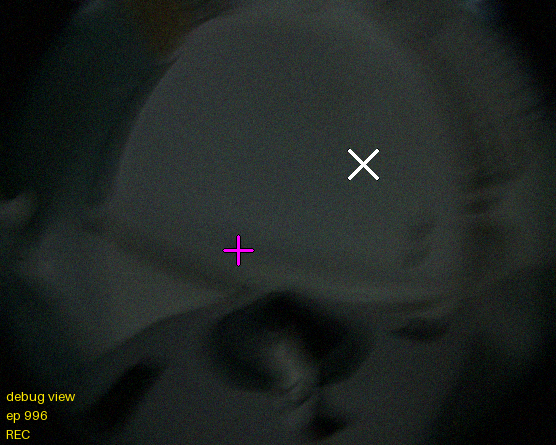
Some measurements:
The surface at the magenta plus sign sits 35.2 centimetres from the camera.
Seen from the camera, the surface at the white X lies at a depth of 35.2 centimetres.
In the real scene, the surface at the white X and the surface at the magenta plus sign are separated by 46.4 centimetres, point to point.
